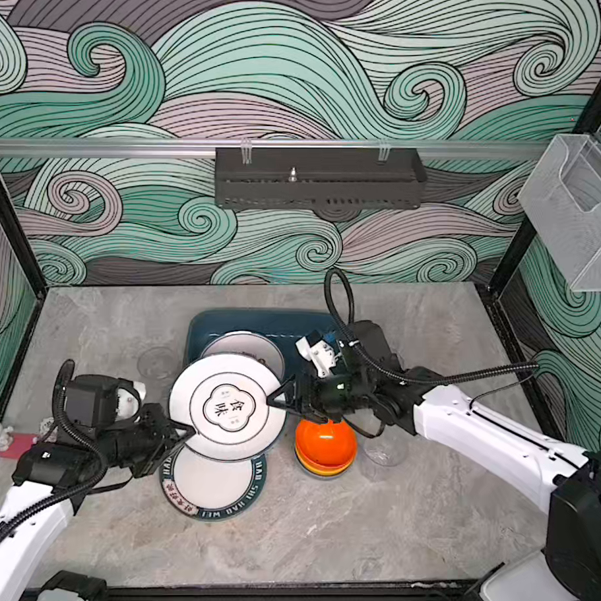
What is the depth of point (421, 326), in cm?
117.5
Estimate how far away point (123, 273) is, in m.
1.248
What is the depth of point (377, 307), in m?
1.202
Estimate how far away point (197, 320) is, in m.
1.084
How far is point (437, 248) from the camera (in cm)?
121.0
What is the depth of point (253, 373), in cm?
83.7
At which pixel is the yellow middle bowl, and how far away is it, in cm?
(319, 472), 86.2 cm
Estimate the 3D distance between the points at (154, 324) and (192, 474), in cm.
41.1
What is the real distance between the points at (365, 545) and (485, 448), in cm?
40.2
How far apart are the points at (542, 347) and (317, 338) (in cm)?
65.2
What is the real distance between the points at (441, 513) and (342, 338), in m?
0.438
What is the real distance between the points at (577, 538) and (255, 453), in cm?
42.0
